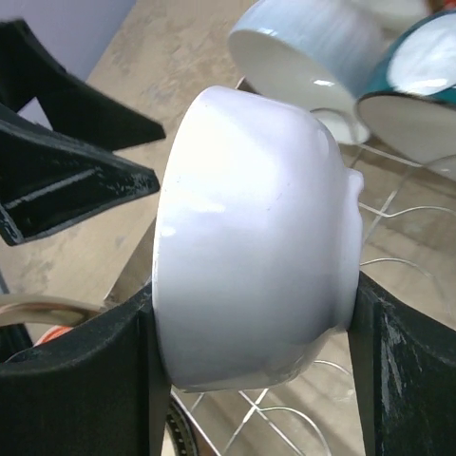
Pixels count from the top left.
Measured end to end, the white bowl at pixel column 258, row 232 is approximately 85 mm.
The white bowl at pixel column 258, row 232 is roughly 57 mm across.
